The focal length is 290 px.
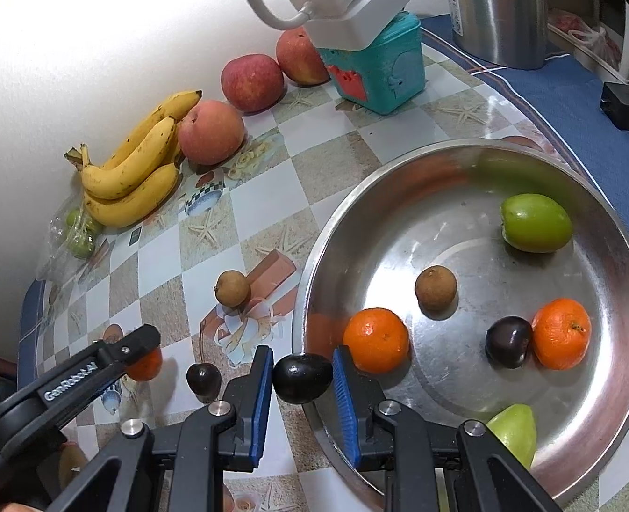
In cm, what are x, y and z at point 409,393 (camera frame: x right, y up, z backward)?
(5.7, -7.9, -14.8)

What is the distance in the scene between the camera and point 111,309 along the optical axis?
271mm

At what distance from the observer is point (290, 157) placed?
250 mm

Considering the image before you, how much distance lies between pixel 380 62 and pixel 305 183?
0.395ft

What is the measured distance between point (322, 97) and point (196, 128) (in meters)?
0.136

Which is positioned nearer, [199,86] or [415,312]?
[415,312]

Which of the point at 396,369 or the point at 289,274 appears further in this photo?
the point at 289,274

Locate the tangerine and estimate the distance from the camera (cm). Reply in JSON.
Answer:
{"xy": [147, 365], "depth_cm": 16.5}

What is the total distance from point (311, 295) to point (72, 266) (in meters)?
0.465

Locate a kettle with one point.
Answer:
(503, 6)

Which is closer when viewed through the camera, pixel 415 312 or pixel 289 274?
pixel 415 312

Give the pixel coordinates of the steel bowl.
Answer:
(618,249)

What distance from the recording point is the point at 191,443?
5.6 centimetres

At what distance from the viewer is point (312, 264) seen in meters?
0.167

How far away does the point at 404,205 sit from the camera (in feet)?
0.600

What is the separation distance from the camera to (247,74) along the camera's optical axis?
261 millimetres

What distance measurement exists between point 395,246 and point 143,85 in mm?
384

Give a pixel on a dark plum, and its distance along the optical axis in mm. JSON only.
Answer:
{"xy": [203, 379], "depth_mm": 177}

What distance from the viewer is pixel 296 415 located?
16.4 centimetres

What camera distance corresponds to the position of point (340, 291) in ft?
0.568

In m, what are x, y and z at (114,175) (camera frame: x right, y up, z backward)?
(-0.232, 0.100, -0.268)
